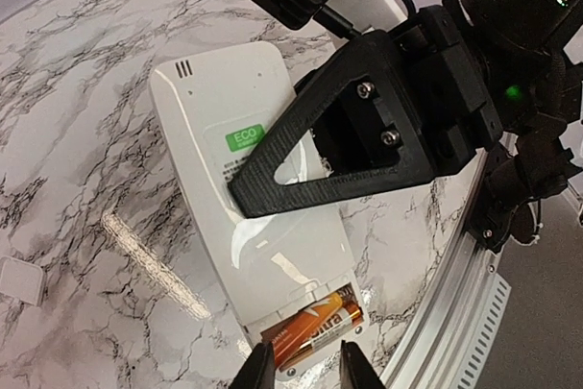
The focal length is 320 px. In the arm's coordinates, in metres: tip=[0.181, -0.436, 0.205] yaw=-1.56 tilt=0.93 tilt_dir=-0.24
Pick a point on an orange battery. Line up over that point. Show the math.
Orange battery: pixel (309, 320)
Spot straight below the gripper: (286, 354)
Offset right in the image ≈ 0.009 m
Offset up in the image ≈ 0.014 m
Image right, in the arm's axes = (cos(yaw), sin(yaw)) = (cos(-1.56), sin(-1.56)) = (0.011, -1.000)
Image up, in the arm's axes = (-sin(yaw), cos(yaw)) = (1.000, 0.011)
Move = offset right · image right + offset up · image up = 0.009 · (0.011, -1.000) + 0.014 · (1.000, 0.011) = (0.014, -0.009) m
Goal = tip + move = (0.181, -0.436) + (0.014, -0.009) = (0.195, -0.445) m
Length of the move = √(0.014² + (-0.009)²) = 0.017 m
Lined up to begin with (within 0.02 m)? 0.017 < 0.02, so yes
